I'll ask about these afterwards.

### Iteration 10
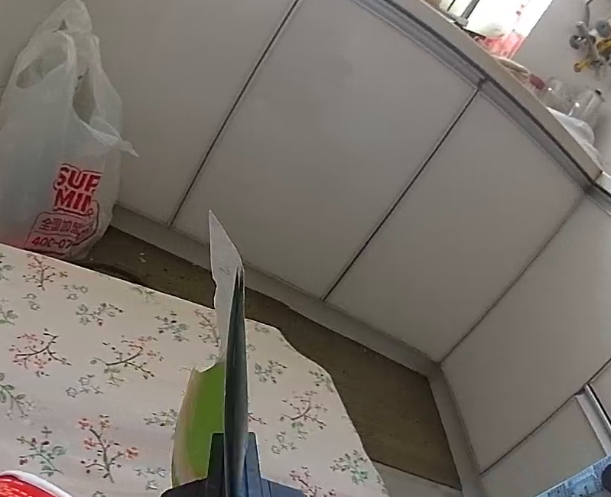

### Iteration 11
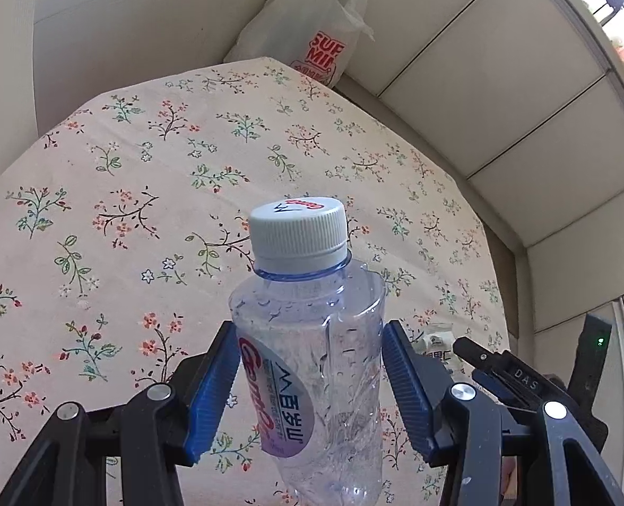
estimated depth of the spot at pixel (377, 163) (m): 0.413
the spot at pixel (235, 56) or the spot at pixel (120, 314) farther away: spot at pixel (235, 56)
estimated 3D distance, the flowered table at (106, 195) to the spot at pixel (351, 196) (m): 0.246
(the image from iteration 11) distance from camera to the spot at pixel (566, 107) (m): 0.670
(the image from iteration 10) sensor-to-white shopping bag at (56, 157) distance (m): 0.704
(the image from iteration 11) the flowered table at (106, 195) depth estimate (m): 0.211
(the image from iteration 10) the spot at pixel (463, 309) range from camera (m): 1.190
